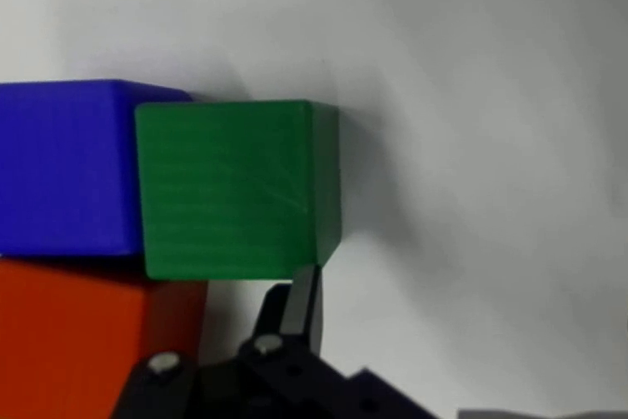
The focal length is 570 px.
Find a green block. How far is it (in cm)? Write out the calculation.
Location: (236, 158)
Edges: (237, 102), (240, 278)
Size in the image = √((240 - 237)² + (278 - 102)²) = 176 px
Actual size ≈ 4.9 cm
Distance = focal length × actual size / size in the image = 570 × 4.9 / 176 = 15.9 cm
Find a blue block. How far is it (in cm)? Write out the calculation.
Location: (52, 129)
Edges: (78, 81), (78, 255)
Size in the image = 255 - 81 = 174 px
Actual size ≈ 4.9 cm
Distance = focal length × actual size / size in the image = 570 × 4.9 / 174 = 16.1 cm
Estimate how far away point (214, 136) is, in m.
0.15
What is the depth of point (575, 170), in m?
0.20
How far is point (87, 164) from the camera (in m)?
0.16
